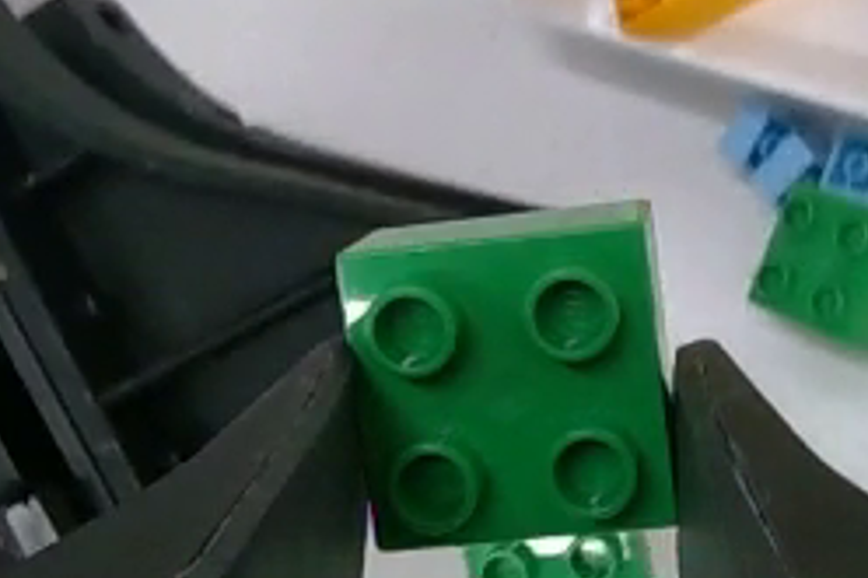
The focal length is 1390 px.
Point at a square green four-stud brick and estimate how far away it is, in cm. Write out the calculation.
Pixel: (841, 267)
Opposite edges: (819, 332), (866, 208)
Apparent span = √((866 - 819)² + (332 - 208)²) = 133 px
Actual span ≈ 3.0 cm
Depth = focal length × actual span / apparent span = 1390 × 3.0 / 133 = 31.4 cm
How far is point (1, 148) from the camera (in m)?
0.235
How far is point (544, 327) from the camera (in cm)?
13.4
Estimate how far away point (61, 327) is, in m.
0.229
